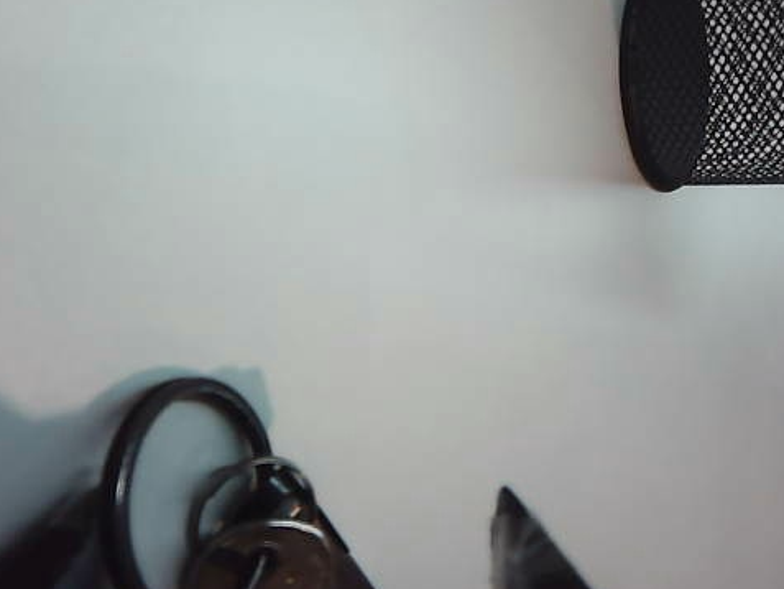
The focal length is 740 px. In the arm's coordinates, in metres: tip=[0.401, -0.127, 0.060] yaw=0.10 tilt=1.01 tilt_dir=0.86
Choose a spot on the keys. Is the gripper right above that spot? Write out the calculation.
Keys: pixel (240, 545)
Spot straight below the gripper: (172, 480)
Error right in the image ≈ 0.009 m
Error up in the image ≈ -0.010 m
Image right, in the arm's axes = (cos(yaw), sin(yaw)) = (cos(0.10), sin(0.10)) = (0.995, 0.100)
Image up, in the arm's axes = (-sin(yaw), cos(yaw)) = (-0.100, 0.995)
Move = error right · image right + error up · image up = 0.009 · (0.995, 0.100) + (-0.010) · (-0.100, 0.995) = (0.010, -0.009) m
New position = tip + move = (0.401, -0.127) + (0.010, -0.009) = (0.411, -0.136) m
Distance to move = √(0.010² + (-0.009)²) = 0.013 m
Lined up (within 0.02 m)? 0.013 < 0.02, so yes
